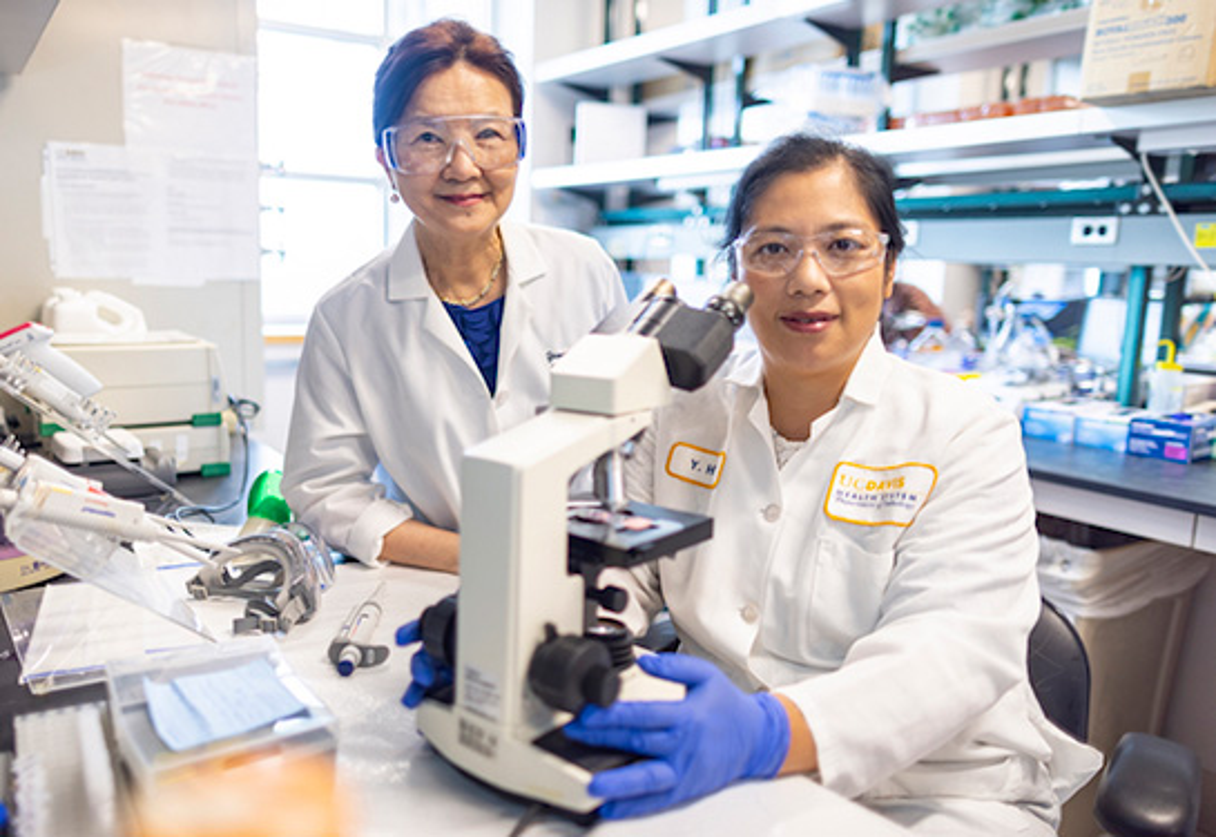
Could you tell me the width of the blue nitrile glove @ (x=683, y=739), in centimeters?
10.4 cm
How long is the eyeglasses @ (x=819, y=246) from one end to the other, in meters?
0.143 m
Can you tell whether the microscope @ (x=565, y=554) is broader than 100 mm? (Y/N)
Y
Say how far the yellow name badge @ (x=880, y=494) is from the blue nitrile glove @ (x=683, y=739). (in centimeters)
38.7 cm
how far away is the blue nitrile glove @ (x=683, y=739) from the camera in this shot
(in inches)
34.3 in
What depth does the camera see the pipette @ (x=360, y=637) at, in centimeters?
113.2 cm
